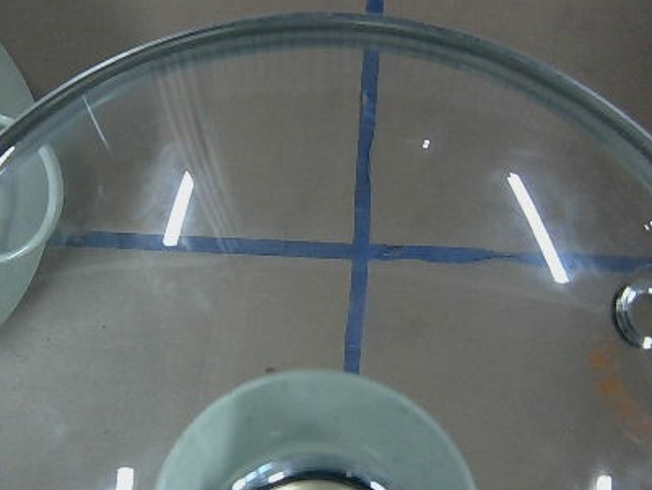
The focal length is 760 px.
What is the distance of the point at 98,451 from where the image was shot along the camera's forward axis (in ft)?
1.570

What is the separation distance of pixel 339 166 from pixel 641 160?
282mm

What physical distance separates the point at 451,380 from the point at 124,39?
29.2cm

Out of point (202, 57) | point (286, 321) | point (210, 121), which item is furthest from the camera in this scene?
point (286, 321)

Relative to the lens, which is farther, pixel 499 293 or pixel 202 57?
pixel 499 293

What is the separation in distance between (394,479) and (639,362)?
0.396 meters

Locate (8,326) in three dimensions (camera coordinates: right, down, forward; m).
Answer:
(-0.203, 0.052, 0.467)

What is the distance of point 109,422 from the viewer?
47.7cm

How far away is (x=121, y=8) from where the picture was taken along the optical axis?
1.491 ft

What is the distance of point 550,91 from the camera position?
0.652ft

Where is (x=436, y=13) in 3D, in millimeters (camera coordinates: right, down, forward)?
(64, -136, 465)

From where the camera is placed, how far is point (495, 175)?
473 millimetres

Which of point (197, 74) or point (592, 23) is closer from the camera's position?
point (197, 74)

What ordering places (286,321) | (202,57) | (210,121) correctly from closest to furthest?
(202,57), (210,121), (286,321)

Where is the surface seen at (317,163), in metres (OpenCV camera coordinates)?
(-0.005, -0.049, 0.468)

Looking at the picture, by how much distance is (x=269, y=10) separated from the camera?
0.459 meters

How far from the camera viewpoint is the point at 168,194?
18.02 inches

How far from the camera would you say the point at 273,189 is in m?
0.468

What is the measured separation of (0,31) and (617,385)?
1.444ft

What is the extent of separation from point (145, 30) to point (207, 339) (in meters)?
0.193

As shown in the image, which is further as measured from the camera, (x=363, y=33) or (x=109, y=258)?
(x=109, y=258)

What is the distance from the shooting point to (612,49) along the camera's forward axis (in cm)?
47.3

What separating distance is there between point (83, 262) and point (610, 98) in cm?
33.5
